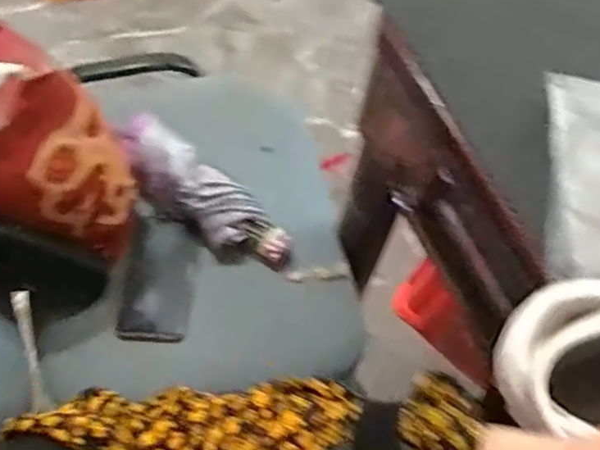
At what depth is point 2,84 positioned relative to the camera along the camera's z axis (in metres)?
0.530

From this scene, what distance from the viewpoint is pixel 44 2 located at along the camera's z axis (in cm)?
167.4

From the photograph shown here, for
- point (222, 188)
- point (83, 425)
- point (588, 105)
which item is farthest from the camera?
point (222, 188)

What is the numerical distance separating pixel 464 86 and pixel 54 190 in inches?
16.95

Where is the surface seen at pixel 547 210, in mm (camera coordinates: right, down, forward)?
(156, -8, 420)

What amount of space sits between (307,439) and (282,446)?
12mm

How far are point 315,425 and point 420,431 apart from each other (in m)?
0.045

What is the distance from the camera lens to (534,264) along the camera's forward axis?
0.408 metres

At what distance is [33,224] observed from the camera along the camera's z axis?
0.634 m

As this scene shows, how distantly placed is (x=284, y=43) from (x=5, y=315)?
1.101 m

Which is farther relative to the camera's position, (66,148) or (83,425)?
(66,148)

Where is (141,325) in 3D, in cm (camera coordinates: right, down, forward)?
(-18.3, 11.4, 67.0)

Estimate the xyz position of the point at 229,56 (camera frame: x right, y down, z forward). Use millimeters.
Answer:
(-182, -409, 1523)

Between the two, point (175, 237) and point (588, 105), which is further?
point (175, 237)

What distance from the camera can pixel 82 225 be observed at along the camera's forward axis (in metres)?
0.674

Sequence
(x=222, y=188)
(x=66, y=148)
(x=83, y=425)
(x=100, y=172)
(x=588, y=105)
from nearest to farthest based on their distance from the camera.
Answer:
(x=83, y=425), (x=588, y=105), (x=66, y=148), (x=100, y=172), (x=222, y=188)

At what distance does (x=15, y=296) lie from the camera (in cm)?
66.6

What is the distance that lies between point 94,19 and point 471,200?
1.581 metres

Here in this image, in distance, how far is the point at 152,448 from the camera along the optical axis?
27.2 cm

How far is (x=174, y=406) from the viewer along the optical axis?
28.8 centimetres

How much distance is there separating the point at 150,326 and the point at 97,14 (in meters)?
1.365

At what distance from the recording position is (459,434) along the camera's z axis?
0.803 feet

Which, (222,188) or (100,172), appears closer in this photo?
(100,172)
